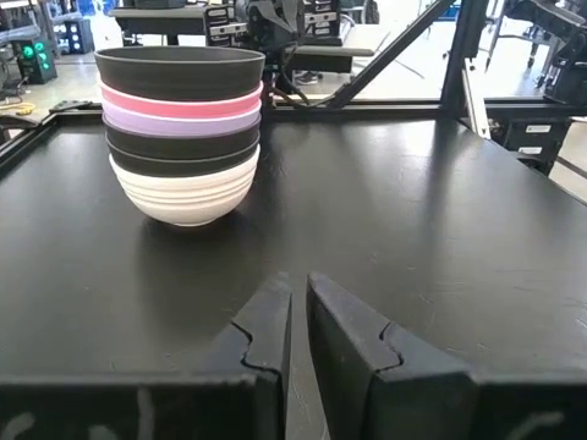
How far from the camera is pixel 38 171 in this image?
0.503 meters

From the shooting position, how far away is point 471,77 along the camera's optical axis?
28.04 inches

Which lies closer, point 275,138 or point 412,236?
point 412,236

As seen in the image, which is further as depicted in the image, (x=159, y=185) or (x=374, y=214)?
(x=374, y=214)

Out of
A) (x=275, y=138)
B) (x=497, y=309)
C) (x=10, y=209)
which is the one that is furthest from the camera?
(x=275, y=138)

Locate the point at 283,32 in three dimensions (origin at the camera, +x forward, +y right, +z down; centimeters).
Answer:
(51.0, -1.4, -24.2)

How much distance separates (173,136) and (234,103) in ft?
0.187

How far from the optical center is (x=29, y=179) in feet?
1.593

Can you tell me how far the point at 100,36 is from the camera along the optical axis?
5.420 meters

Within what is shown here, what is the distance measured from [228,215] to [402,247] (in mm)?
182

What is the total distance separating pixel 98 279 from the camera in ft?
1.079

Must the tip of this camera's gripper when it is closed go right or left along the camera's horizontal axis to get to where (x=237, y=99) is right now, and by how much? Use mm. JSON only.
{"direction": "left", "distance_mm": 48}

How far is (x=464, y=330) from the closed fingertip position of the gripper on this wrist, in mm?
233

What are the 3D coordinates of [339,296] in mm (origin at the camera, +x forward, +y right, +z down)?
(89, 10, 17)

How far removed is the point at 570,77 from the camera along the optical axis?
0.783m

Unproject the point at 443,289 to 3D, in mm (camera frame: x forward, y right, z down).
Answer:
(336, 123, 57)

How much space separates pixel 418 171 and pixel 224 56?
29.1 centimetres

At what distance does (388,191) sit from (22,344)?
39.7 centimetres

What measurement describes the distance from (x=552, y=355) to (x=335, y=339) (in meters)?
0.272

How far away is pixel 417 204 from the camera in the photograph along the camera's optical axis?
0.461 metres

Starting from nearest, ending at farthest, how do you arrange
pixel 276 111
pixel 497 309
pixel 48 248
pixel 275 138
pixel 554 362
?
pixel 554 362
pixel 497 309
pixel 48 248
pixel 275 138
pixel 276 111

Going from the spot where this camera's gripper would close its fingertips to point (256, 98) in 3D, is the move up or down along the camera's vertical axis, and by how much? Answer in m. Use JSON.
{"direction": "up", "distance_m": 0.127}

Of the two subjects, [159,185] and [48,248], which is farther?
[48,248]

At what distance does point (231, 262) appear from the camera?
359mm

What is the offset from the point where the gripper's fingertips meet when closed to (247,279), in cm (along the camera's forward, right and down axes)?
(22.9, -4.1, 3.1)

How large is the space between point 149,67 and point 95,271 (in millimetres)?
180

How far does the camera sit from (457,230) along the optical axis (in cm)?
41.7
